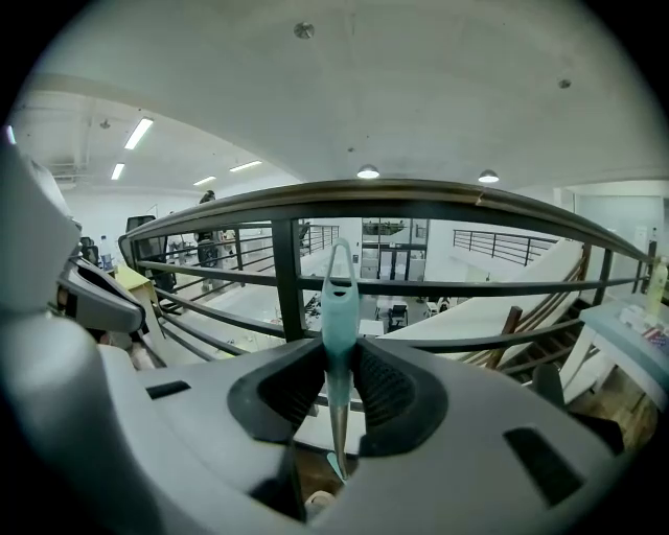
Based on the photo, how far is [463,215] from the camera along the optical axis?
274 mm

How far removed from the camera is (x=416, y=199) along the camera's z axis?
280 mm

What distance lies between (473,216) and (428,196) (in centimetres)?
11.5

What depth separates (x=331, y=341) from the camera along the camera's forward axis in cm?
9.2

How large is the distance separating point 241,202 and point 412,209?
40.9cm

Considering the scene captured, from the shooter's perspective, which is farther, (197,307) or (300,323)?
(197,307)

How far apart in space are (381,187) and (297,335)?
43.9 centimetres

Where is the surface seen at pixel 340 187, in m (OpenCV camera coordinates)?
(0.005, -0.155, 0.305)

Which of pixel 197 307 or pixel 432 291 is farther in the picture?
pixel 197 307

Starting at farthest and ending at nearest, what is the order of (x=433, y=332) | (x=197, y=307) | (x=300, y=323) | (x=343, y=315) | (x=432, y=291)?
(x=433, y=332), (x=197, y=307), (x=300, y=323), (x=432, y=291), (x=343, y=315)

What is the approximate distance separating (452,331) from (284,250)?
2284 millimetres

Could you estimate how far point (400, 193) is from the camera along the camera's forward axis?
0.930 ft

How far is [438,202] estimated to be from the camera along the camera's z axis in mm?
275

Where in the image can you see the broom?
(339, 297)

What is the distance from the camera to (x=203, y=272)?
19.08 inches

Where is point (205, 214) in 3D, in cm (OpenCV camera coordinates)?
(-41.3, -15.2, 39.8)

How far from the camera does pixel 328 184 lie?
30.9 centimetres

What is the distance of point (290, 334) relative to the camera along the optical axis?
0.438m
